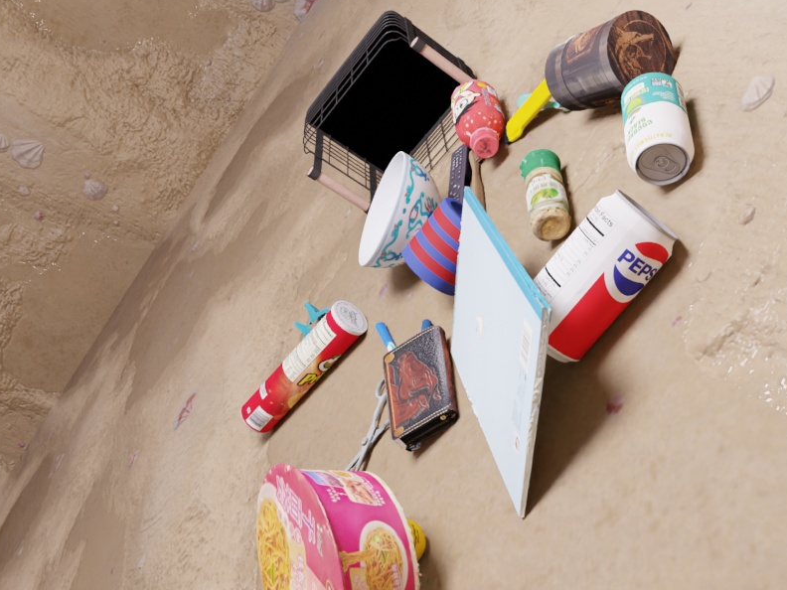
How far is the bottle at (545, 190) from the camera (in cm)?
89.9
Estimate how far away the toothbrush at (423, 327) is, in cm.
93.5
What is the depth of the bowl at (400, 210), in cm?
109.2
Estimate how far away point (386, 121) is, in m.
1.18
